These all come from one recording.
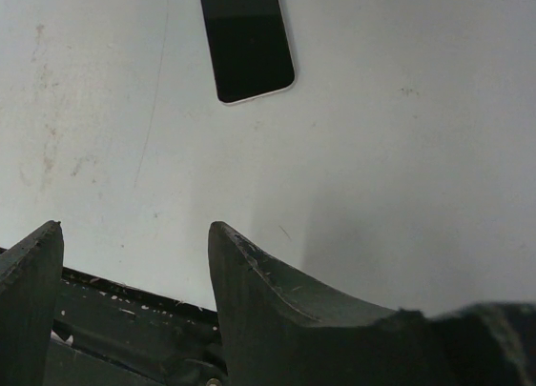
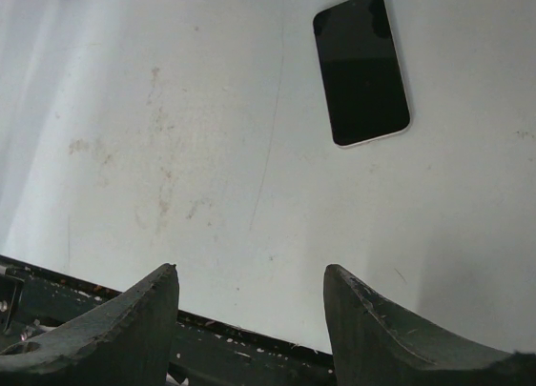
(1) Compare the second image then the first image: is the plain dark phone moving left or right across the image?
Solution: left
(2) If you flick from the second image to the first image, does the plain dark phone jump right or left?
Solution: left
